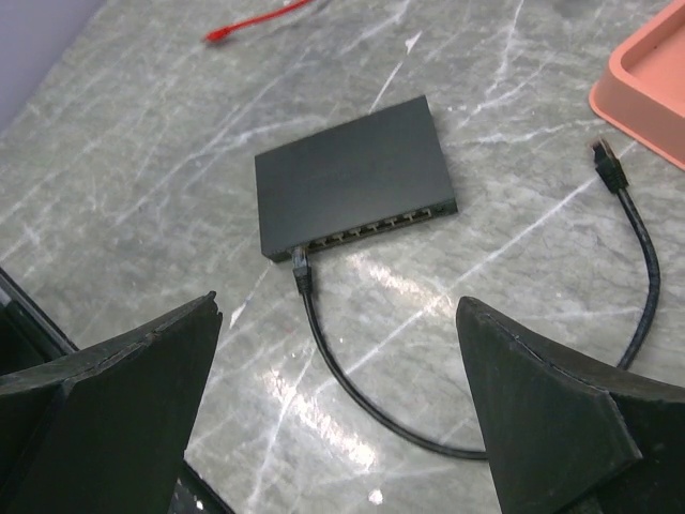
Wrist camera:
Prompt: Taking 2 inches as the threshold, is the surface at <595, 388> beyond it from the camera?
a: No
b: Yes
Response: b

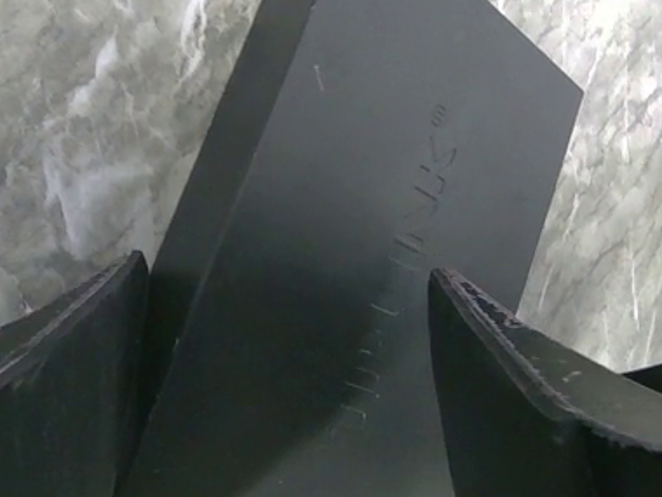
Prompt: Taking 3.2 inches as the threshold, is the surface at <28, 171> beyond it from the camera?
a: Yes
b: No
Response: a

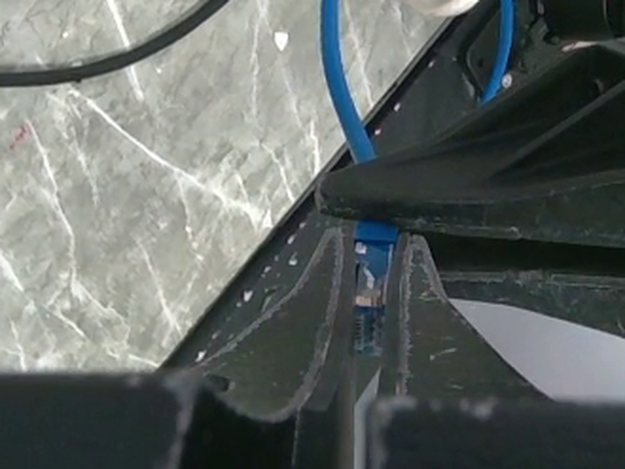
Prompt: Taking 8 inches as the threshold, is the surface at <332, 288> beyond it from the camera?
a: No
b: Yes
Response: a

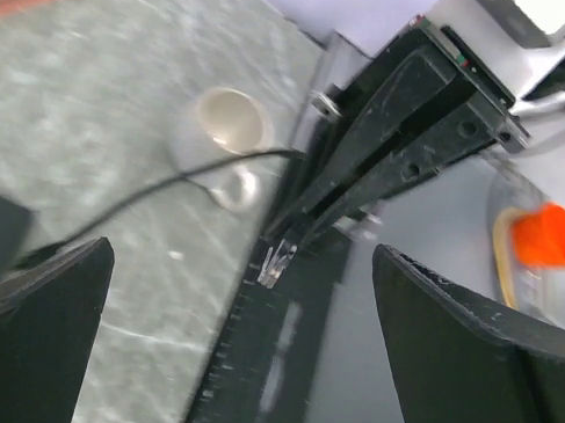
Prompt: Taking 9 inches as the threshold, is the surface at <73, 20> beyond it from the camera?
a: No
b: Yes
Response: b

